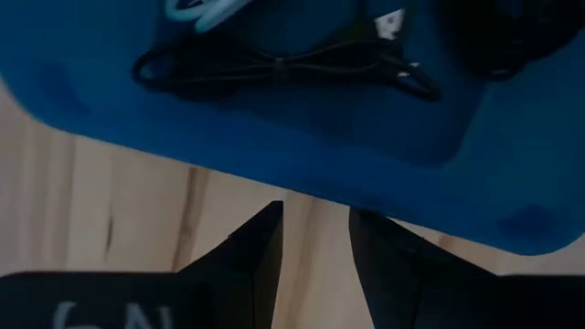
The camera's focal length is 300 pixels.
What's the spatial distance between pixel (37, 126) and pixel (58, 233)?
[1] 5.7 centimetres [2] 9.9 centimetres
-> [1] 5.7 centimetres
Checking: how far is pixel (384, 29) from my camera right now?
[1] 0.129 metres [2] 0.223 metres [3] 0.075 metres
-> [1] 0.129 metres
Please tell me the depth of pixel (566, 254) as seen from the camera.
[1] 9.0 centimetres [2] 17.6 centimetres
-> [2] 17.6 centimetres
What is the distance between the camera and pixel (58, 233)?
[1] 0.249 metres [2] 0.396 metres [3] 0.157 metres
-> [3] 0.157 metres
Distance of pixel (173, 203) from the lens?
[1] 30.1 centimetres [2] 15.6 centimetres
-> [2] 15.6 centimetres
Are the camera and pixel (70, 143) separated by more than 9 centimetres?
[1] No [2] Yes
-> [2] Yes
